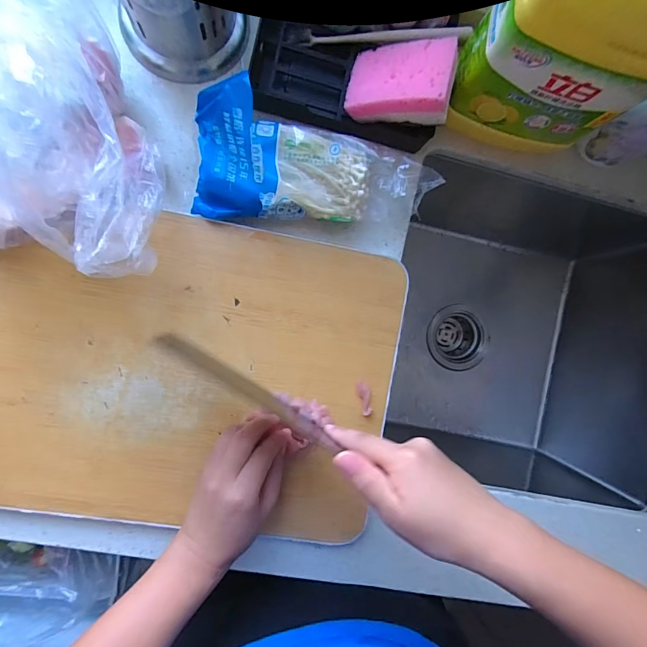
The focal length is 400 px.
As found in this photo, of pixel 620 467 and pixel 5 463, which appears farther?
pixel 620 467

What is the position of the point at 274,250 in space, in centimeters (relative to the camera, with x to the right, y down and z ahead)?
(-4.8, -7.2, 39.2)

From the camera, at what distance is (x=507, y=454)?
2.227 ft

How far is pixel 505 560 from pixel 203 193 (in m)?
0.369

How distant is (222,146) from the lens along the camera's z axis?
0.353m

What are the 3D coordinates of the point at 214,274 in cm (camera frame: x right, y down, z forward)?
(-10.5, -4.7, 38.4)

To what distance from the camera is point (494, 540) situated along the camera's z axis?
25.3 centimetres

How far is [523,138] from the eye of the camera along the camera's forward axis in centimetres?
40.1

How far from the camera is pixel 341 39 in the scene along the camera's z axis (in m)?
0.394

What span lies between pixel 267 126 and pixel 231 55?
0.348ft

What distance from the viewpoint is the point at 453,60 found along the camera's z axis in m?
0.336

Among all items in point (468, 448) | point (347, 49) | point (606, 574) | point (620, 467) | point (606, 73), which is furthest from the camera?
point (468, 448)

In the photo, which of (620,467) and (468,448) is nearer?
(620,467)

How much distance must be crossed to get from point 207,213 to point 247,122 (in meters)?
0.088

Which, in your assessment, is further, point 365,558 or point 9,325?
point 365,558

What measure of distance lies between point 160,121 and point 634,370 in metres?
0.656

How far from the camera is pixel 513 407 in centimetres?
71.8

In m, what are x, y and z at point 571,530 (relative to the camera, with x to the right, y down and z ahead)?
(0.279, 0.233, 0.448)

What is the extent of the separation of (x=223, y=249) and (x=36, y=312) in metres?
0.177

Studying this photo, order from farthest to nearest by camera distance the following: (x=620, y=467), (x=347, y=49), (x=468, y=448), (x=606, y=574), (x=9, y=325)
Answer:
1. (x=468, y=448)
2. (x=620, y=467)
3. (x=347, y=49)
4. (x=9, y=325)
5. (x=606, y=574)

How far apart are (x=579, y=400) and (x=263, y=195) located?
1.885 ft

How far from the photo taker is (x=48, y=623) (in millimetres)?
434

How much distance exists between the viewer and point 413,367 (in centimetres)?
65.3
